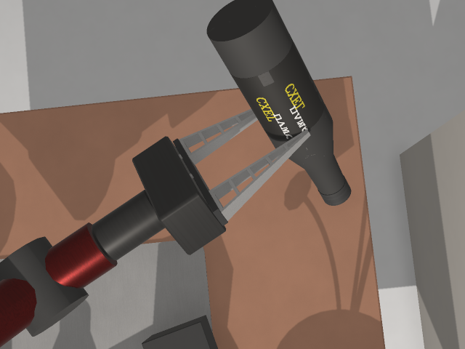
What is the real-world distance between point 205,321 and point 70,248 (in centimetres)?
16.6

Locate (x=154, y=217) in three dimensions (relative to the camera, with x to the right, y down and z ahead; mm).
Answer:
(-70, 39, 626)

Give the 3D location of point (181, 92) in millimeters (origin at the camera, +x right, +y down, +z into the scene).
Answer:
(-119, -190, 1630)

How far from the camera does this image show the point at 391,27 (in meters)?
1.631

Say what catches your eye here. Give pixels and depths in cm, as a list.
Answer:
- bottle (279, 88): 58.6 cm

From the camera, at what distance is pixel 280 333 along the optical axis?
0.732 m

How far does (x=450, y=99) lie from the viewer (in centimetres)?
160.8

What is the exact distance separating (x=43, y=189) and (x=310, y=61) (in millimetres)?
993

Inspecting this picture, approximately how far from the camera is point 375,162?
1.597m

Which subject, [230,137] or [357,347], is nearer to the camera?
[230,137]

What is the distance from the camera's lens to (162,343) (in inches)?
26.09

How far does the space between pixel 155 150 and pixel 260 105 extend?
117mm

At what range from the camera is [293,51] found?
583 mm

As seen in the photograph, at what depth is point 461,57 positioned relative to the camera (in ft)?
5.308

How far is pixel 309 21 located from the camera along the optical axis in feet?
5.379

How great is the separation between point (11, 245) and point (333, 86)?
387mm

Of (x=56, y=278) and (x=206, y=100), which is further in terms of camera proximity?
(x=206, y=100)

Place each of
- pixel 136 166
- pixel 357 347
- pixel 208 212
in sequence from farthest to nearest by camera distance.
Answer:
1. pixel 357 347
2. pixel 136 166
3. pixel 208 212
